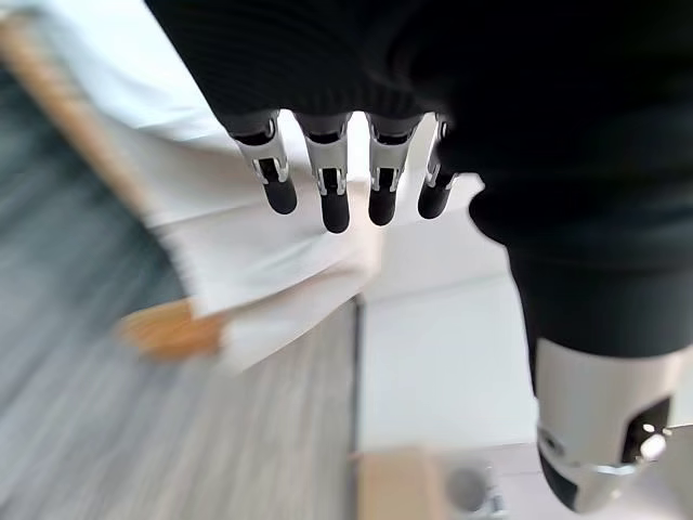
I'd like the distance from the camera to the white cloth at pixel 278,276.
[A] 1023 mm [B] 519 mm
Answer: [B] 519 mm
